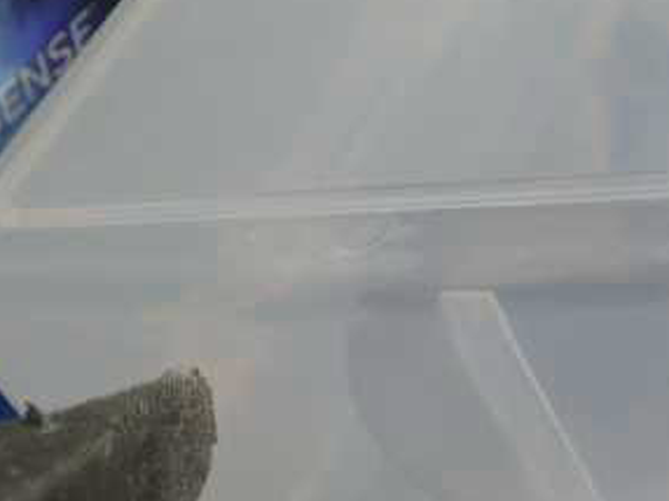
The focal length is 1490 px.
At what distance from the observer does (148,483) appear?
14.3 cm

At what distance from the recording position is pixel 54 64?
0.40 m

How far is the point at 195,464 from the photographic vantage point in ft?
0.52

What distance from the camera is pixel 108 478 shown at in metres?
0.13

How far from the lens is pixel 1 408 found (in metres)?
0.38

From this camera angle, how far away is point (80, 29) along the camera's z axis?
0.40 metres

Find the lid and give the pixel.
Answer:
(550, 148)
